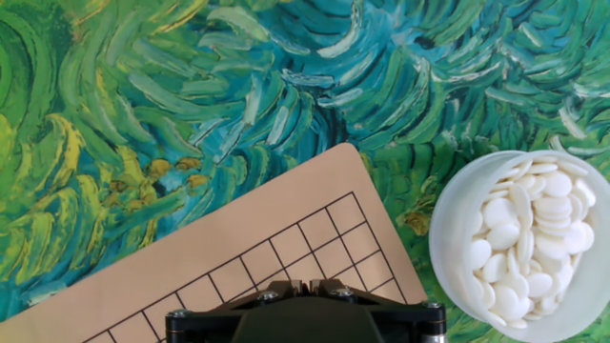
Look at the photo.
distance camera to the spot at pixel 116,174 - 268 mm
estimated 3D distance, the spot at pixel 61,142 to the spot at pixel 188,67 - 88 mm
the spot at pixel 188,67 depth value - 276 mm
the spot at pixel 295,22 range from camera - 293 mm
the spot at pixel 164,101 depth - 273 mm
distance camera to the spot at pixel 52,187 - 259 mm
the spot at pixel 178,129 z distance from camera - 276 mm
